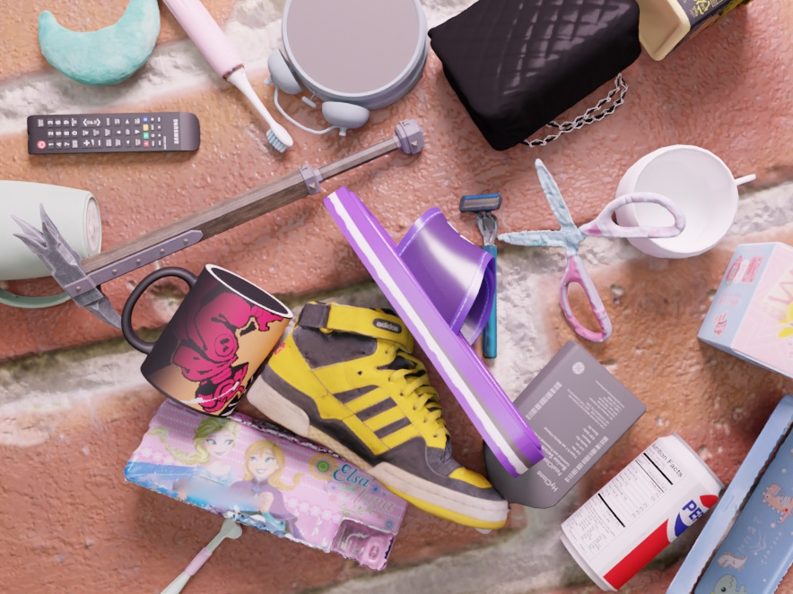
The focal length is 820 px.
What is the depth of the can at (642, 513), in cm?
69.9
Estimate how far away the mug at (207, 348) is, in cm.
67.2
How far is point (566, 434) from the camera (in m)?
0.684
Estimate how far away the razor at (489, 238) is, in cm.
71.8
